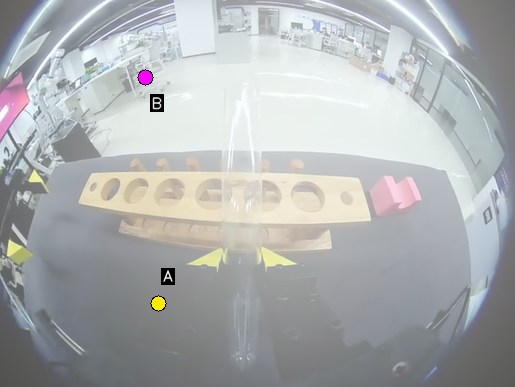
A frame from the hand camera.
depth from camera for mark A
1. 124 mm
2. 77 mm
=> 1.
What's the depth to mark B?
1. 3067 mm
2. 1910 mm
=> 2.
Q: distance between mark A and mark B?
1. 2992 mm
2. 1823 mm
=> 1.
